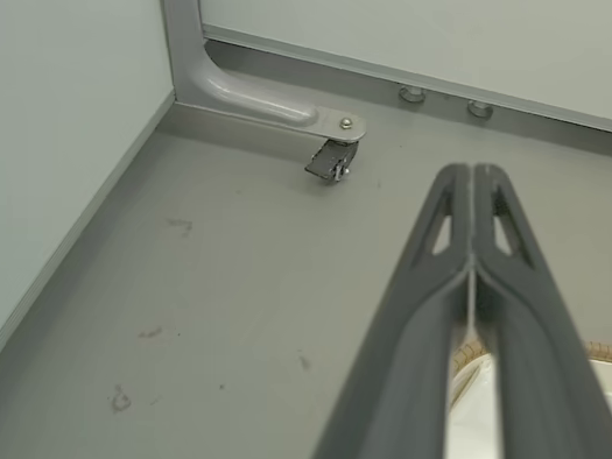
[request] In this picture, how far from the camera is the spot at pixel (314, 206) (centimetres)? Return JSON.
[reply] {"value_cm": 69.1}
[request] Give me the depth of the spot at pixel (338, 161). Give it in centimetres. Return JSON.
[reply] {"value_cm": 66.6}
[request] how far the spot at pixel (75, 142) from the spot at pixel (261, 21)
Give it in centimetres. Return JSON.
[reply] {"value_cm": 31.5}
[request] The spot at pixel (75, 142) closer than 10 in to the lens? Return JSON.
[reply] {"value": false}
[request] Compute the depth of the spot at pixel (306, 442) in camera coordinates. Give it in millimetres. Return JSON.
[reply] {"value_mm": 530}
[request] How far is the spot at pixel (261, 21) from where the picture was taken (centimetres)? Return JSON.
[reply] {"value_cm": 72.8}
